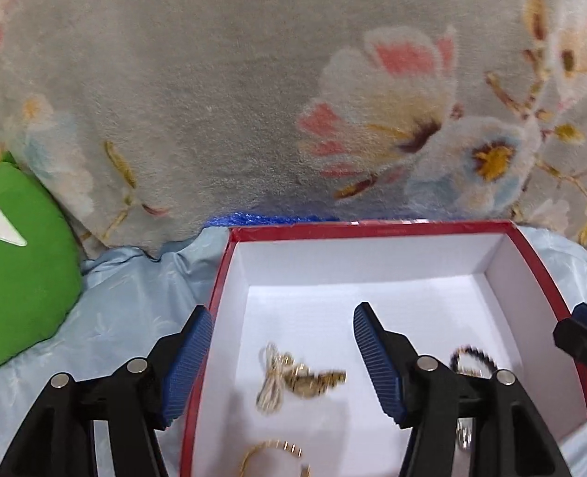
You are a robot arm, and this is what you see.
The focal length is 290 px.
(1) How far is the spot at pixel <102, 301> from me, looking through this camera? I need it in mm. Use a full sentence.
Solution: The distance between the lens and the spot at pixel <102, 301> is 311 mm.
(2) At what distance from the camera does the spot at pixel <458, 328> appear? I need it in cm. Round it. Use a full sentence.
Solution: The estimated depth of the spot at pixel <458, 328> from the camera is 27 cm.
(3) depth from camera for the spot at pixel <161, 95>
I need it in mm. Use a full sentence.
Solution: Seen from the camera, the spot at pixel <161, 95> lies at a depth of 245 mm.
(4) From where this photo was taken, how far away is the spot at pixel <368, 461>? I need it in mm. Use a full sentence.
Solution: The estimated depth of the spot at pixel <368, 461> from the camera is 183 mm.
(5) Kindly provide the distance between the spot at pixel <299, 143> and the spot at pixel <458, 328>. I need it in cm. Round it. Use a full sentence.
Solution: The distance from the spot at pixel <299, 143> to the spot at pixel <458, 328> is 27 cm.
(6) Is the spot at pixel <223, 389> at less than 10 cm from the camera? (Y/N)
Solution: N.
